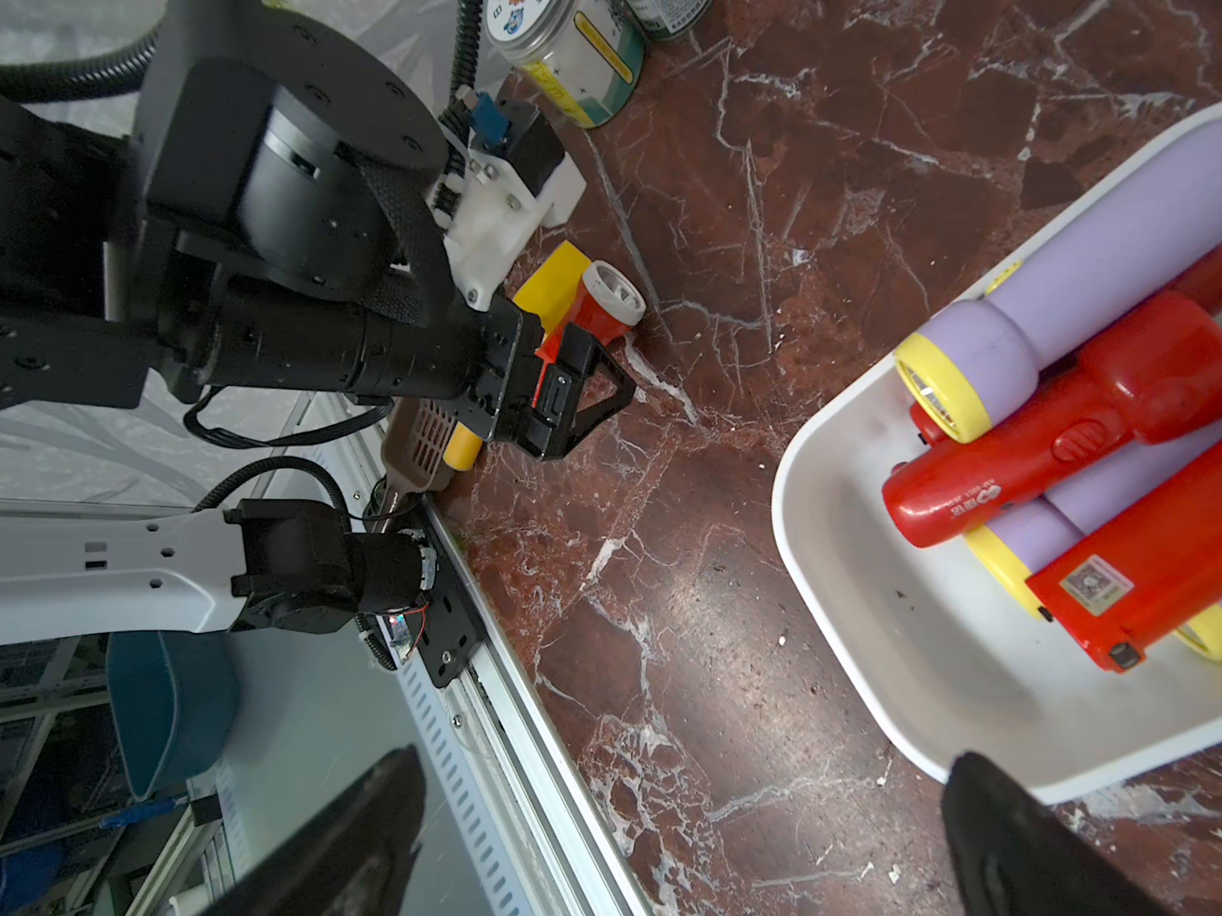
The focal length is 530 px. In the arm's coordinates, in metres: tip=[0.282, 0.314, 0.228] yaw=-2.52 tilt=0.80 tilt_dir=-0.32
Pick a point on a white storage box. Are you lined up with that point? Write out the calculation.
White storage box: pixel (843, 645)
Where the gripper would land if it went straight down: (882, 642)
Gap right in the picture ≈ -0.010 m
Gap up in the picture ≈ 0.002 m
Picture right, in the arm's axes = (cos(yaw), sin(yaw)) = (cos(-2.52), sin(-2.52)) = (-0.813, -0.582)
Picture up, in the arm's axes = (-sin(yaw), cos(yaw)) = (0.582, -0.813)
Move = gap right × picture right + gap up × picture up = -0.010 × (-0.813, -0.582) + 0.002 × (0.582, -0.813) = (0.009, 0.004) m
New position = tip + move = (0.282, 0.314) + (0.009, 0.004) = (0.291, 0.318) m
Length of the move = √(0.009² + 0.004²) = 0.010 m
Lined up (within 0.02 m)? 0.010 < 0.02, so yes
